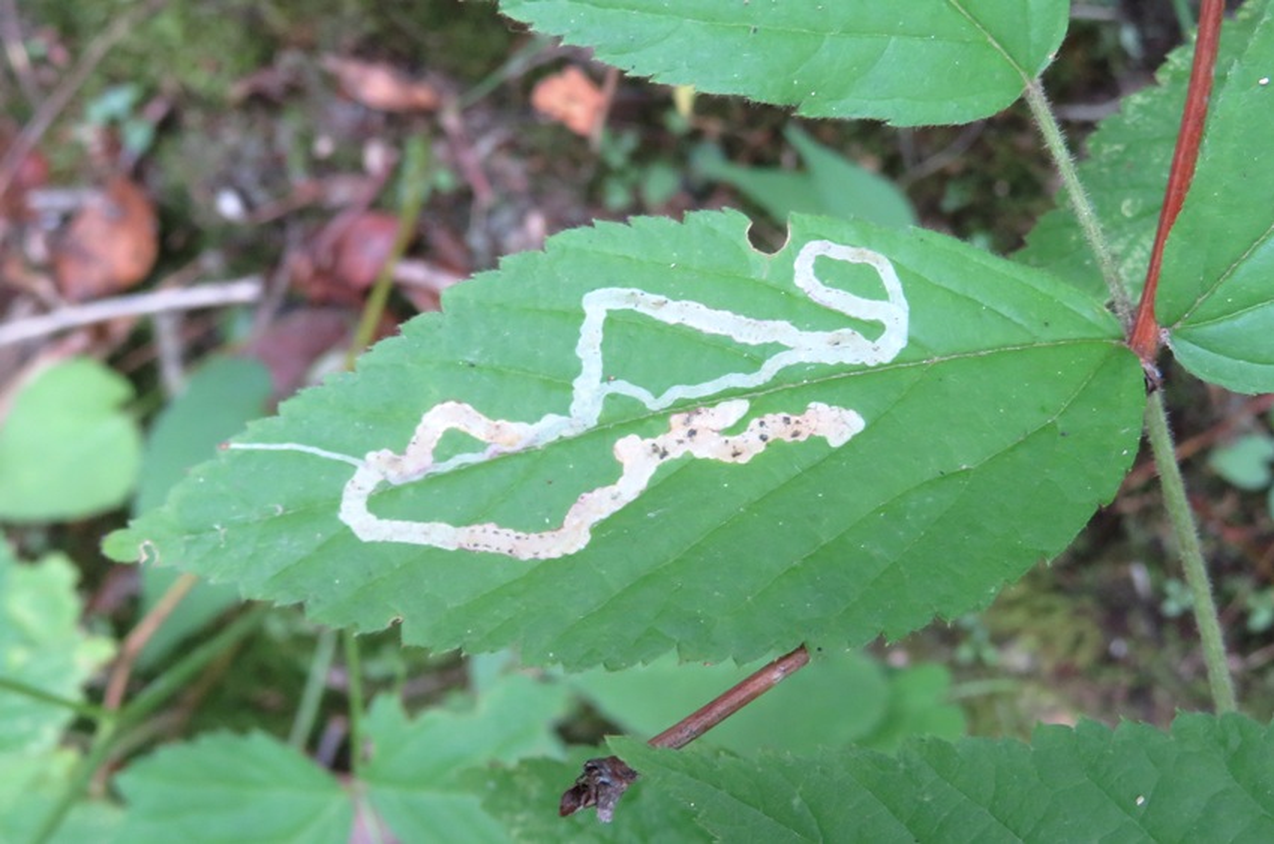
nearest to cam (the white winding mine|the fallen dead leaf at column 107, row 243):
The white winding mine
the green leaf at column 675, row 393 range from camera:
9.4 centimeters
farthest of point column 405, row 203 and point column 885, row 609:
Point column 405, row 203
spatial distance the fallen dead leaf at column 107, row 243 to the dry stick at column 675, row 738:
12.9 centimeters
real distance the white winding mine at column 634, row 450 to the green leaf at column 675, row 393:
0.5 centimeters
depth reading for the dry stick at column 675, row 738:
8.9 centimeters
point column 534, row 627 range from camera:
9.0 centimeters
